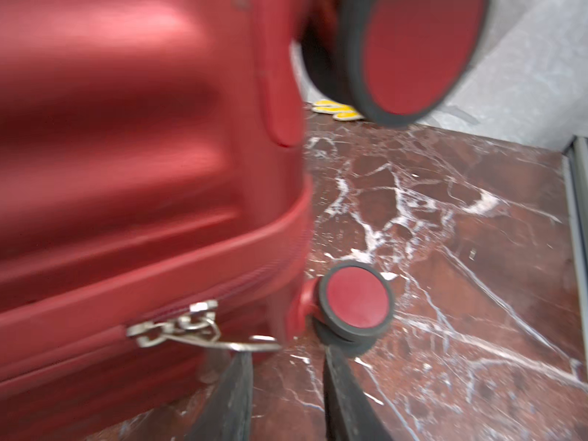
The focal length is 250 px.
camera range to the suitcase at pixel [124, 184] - 6.9cm
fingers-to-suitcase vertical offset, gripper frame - 6.5cm up
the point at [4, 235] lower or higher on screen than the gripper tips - Higher
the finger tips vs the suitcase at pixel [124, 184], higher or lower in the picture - Lower
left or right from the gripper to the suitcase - Left
